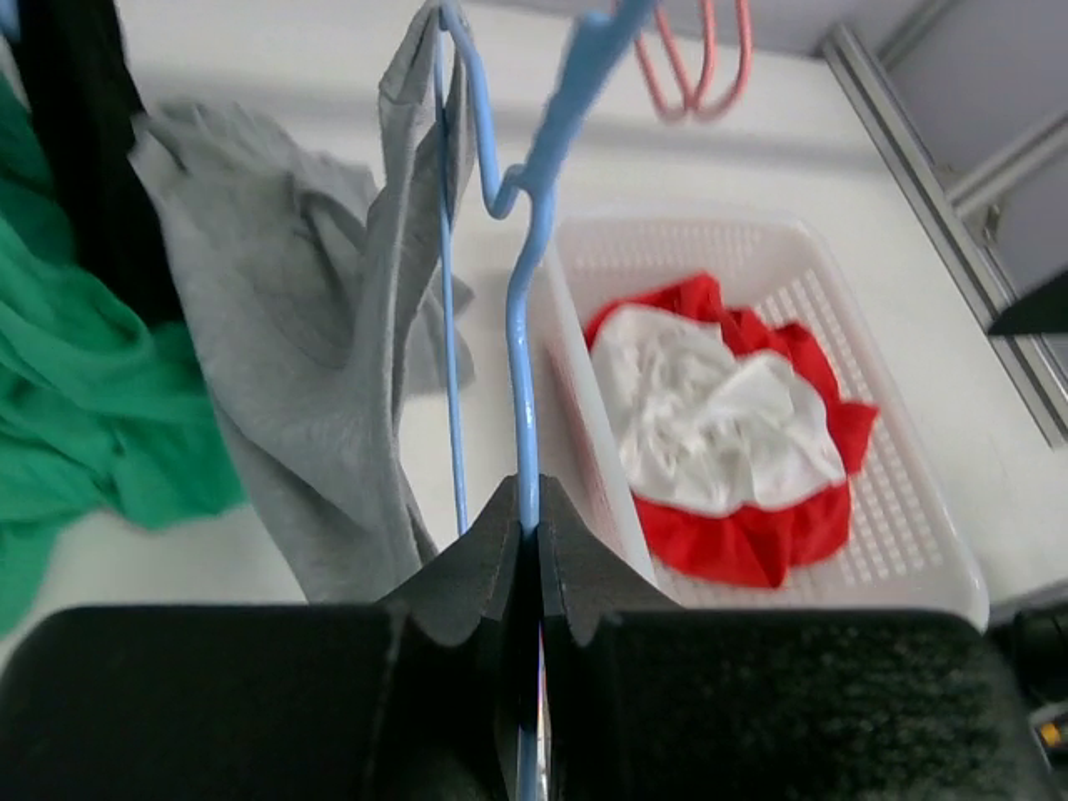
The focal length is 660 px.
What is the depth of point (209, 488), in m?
0.383
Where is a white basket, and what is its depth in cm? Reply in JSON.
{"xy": [906, 558], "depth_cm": 48.1}
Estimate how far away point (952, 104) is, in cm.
87.7
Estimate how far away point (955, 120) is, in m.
0.873
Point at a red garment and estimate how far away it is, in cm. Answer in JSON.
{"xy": [751, 546], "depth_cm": 48.5}
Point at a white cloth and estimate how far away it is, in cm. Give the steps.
Location: (721, 433)
Endpoints: (688, 319), (744, 503)
Apparent size = √((744 - 688)² + (503 - 319)²) = 192 px
Real size ≈ 13.4 cm
Depth = focal length · real size / apparent size = 660 · 13.4 / 192 = 46.1 cm
